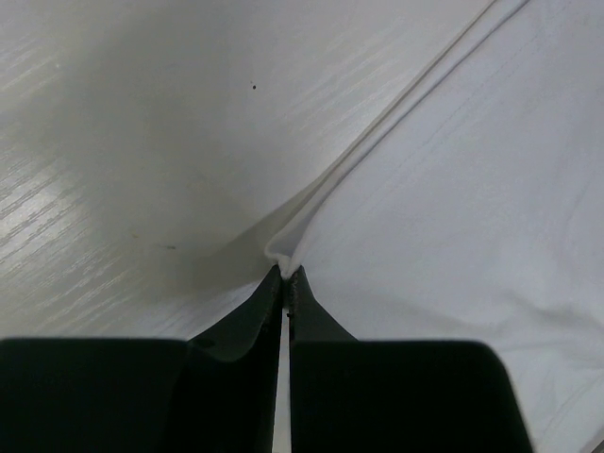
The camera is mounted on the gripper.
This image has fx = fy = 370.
For point (421, 142) and point (551, 403), which is farther from the camera? Answer: point (551, 403)
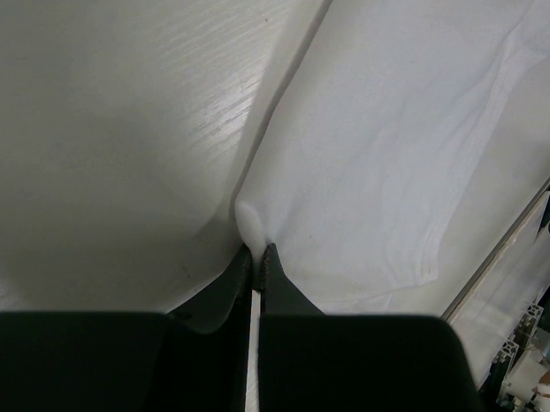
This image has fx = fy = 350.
For point (439, 231) and point (261, 156), which is farther from the camera? Answer: point (439, 231)
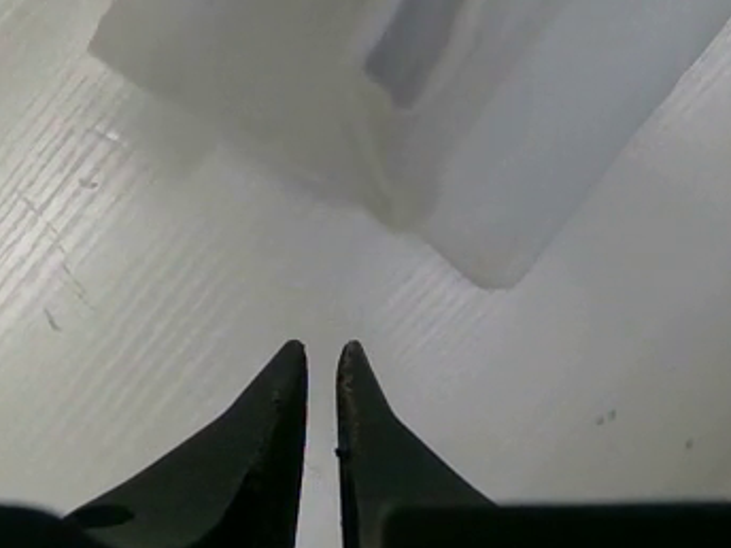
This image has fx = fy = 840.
For point (224, 470) and point (86, 69), which is farther from the camera? Answer: point (86, 69)
